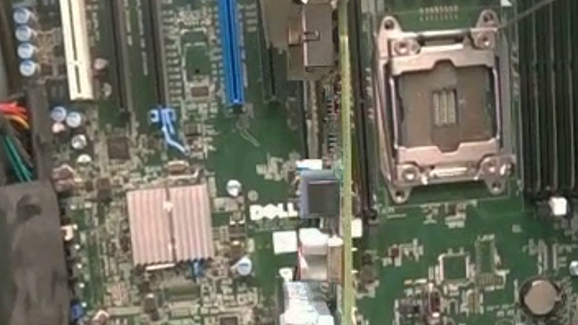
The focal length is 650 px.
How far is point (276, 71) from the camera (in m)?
0.35
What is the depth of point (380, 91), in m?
0.35
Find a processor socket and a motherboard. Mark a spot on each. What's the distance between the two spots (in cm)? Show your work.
Processor socket: at (444, 87), depth: about 35.7 cm
Motherboard: at (181, 153), depth: about 35.6 cm
Gap across the image: about 14.9 cm
Depth gap = 35.7 - 35.6 = 0.1 cm
Straight-line distance = sqrt(gap across the image^2 + depth gap^2) = sqrt(14.9^2 + 0.1^2) = 14.9 cm
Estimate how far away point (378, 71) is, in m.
0.35
